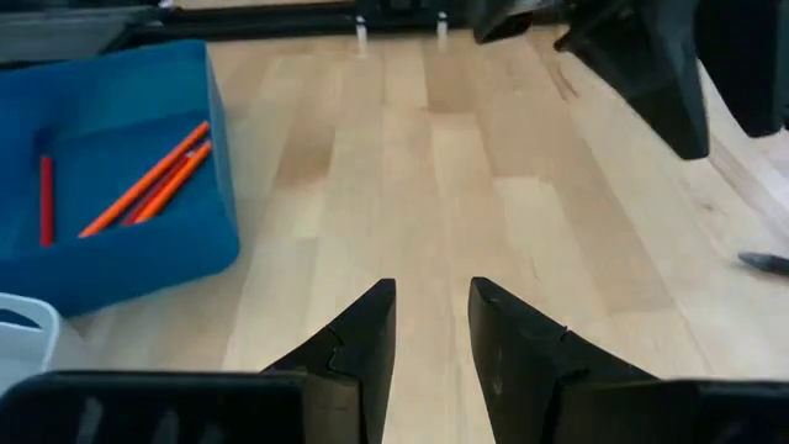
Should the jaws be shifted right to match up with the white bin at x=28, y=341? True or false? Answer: False.
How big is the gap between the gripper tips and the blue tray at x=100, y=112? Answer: 0.444 meters.
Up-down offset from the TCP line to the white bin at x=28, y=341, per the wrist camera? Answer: 0.075 meters down.
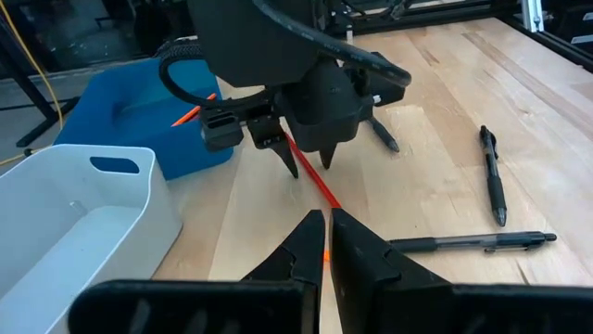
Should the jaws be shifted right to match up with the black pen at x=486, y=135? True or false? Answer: True.
